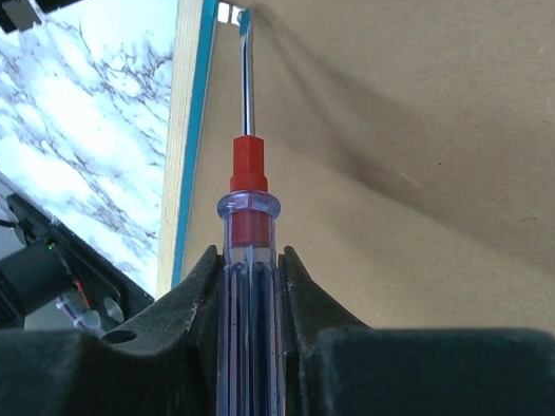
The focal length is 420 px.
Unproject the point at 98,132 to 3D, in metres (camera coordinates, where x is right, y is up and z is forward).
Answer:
(-0.132, 0.056, 0.303)

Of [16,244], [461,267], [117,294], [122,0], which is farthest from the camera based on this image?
[16,244]

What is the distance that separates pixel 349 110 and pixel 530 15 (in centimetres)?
6.7

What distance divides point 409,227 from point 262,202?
0.07 m

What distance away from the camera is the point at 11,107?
373 mm

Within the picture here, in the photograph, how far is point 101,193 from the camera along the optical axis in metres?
0.34

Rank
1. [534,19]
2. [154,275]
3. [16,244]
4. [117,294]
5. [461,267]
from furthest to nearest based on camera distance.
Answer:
[16,244] > [117,294] > [154,275] > [461,267] > [534,19]

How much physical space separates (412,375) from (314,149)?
159 mm

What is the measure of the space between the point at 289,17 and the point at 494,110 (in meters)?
0.09

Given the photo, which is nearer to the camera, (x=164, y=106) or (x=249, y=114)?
(x=249, y=114)

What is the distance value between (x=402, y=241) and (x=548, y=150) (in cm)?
6.6

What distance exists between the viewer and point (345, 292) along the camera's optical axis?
214 mm

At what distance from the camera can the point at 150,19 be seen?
0.728 ft

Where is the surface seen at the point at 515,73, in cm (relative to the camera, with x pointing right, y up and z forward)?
(7.4, 4.2, 12.8)

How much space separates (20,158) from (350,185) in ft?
1.23

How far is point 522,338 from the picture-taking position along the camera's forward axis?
33 millimetres

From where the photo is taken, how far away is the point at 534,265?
15.1 cm

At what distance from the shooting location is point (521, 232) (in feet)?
0.49

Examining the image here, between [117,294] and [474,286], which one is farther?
[117,294]

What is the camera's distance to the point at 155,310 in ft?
0.29

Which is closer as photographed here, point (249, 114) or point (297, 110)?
point (249, 114)

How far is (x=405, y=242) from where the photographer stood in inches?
7.03

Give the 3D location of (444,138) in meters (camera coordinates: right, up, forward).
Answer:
(0.061, 0.025, 0.149)
